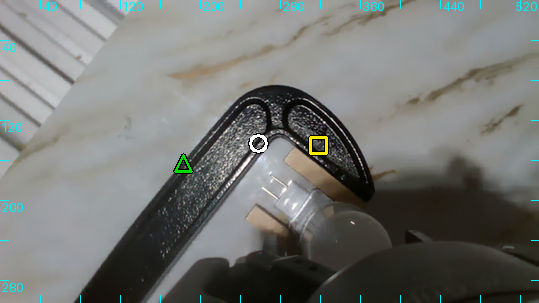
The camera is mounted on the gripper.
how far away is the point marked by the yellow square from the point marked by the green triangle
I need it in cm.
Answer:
11.5 centimeters.
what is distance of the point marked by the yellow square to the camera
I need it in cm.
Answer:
31.6 centimeters.
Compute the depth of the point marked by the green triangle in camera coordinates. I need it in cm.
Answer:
32.0 centimeters.
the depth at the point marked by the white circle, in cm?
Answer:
32.0 centimeters.
